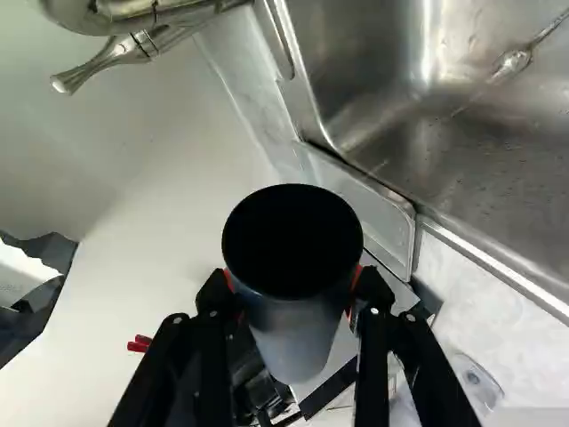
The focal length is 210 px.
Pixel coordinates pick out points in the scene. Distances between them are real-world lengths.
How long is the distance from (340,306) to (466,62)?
1.359 ft

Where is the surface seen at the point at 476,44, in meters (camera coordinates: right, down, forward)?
(0.258, -0.250, 0.285)

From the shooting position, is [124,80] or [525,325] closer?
[525,325]

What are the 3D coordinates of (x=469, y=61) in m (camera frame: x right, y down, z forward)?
(0.263, -0.238, 0.304)

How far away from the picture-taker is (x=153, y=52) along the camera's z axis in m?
0.260

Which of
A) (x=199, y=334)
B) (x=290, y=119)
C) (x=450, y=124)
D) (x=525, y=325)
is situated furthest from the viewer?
(x=290, y=119)

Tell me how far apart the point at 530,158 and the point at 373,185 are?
0.184m

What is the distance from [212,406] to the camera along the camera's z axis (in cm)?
8.2

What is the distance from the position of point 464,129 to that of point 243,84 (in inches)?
15.06

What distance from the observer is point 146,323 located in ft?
2.132

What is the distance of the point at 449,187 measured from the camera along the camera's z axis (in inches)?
10.98

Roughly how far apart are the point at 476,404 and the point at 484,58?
703 millimetres

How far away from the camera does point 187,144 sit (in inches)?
17.16

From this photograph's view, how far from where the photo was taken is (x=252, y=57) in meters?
0.381

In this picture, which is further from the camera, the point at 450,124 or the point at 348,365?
the point at 348,365

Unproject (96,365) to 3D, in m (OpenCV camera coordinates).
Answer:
(-0.620, 0.452, 0.654)

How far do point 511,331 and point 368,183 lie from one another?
275mm

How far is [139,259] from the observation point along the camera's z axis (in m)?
0.524

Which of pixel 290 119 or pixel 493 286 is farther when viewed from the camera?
pixel 290 119

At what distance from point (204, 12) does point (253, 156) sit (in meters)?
0.283

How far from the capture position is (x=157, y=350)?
0.103 meters

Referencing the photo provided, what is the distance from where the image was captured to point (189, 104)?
0.402 metres

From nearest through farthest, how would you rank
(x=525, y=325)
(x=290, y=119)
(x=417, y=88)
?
1. (x=525, y=325)
2. (x=417, y=88)
3. (x=290, y=119)
